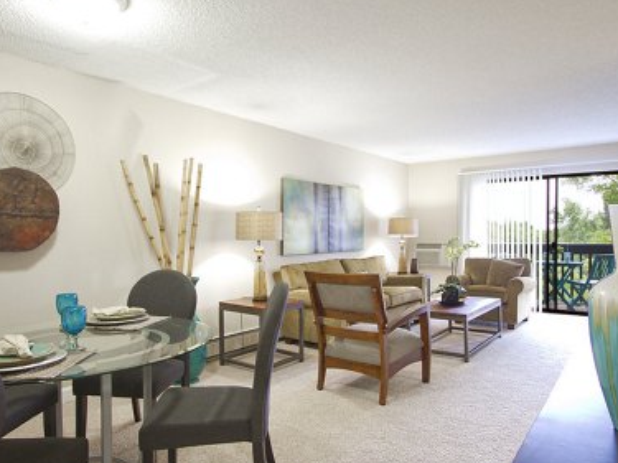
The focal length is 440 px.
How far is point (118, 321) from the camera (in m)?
2.20
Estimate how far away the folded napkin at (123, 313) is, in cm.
225.1
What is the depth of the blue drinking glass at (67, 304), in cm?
193.2
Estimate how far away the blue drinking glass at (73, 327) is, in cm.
180.0
